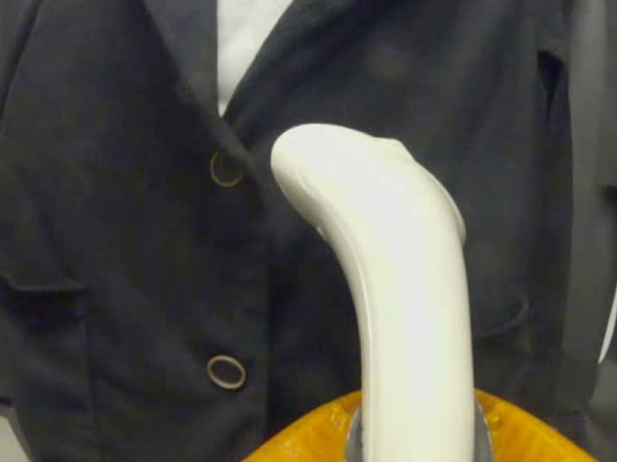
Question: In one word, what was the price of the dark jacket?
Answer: Unknown

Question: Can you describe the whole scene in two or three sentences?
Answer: A dark jacket with two round, rimmed buttons fills most of the view, with something white showing at its neckline. In front of it is a smooth, curved white object that rises from the bottom edge. An orange-yellow curved shape sits behind the base of that white object.

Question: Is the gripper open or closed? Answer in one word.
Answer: Unclear

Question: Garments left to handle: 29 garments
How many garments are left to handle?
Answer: 29 garments are left

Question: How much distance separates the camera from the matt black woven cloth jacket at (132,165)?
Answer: ~23.7 centimetres

